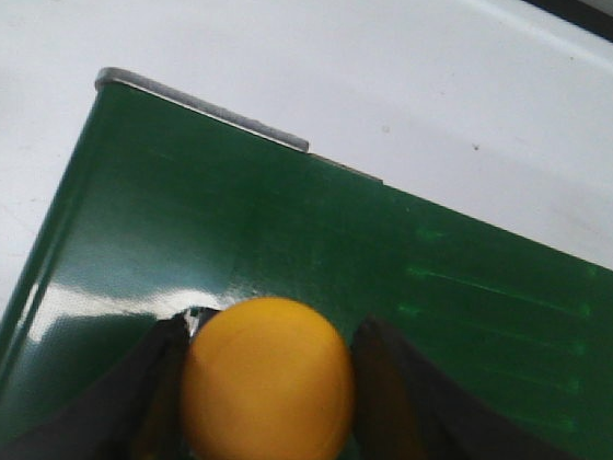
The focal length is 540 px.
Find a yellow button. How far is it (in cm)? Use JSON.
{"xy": [266, 392], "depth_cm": 11.5}
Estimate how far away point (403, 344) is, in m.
0.110
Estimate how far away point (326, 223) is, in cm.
20.0
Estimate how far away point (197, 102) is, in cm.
19.7
